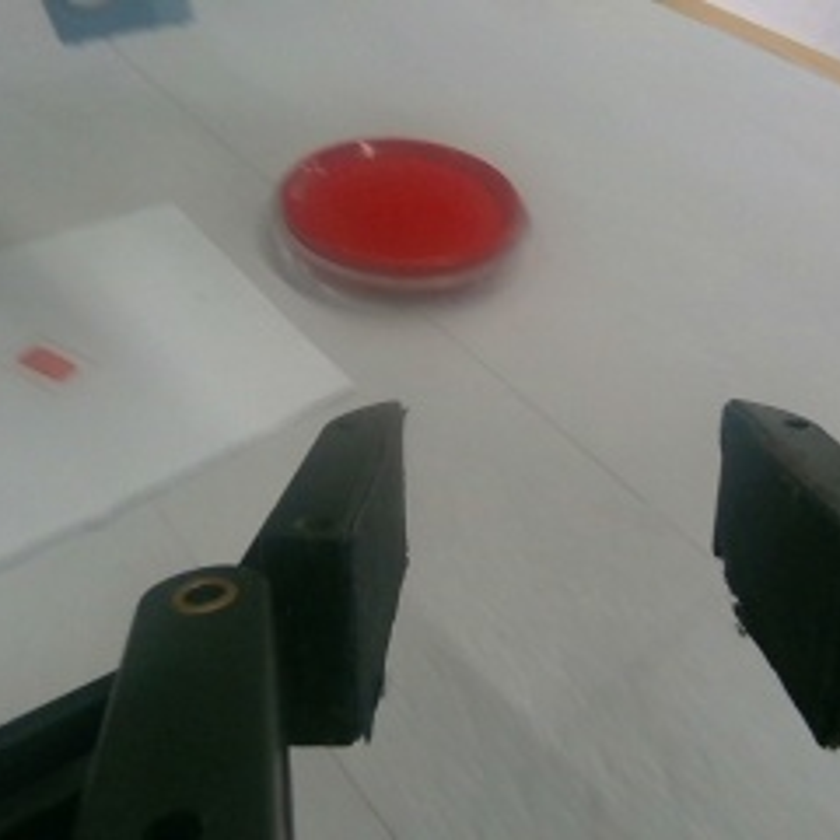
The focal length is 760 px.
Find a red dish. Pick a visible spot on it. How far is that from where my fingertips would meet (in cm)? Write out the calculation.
Where the fingertips would meet: at (555, 463), depth ≈ 11.2 cm
Red dish: at (400, 211), depth ≈ 23.7 cm
Ahead = object depth - fingertip depth = 23.7 - 11.2 = 12.5 cm
Right of the fingertips ≈ -3.8 cm
Down from the fingertips ≈ -7.1 cm
Straight-line distance = sqrt(ahead^2 + right^2 + down^2) = sqrt(12.5^2 + (-3.8)^2 + (-7.1)^2) = 14.9 cm
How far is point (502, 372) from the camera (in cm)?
21.2
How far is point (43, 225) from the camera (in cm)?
23.1
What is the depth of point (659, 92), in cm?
35.5
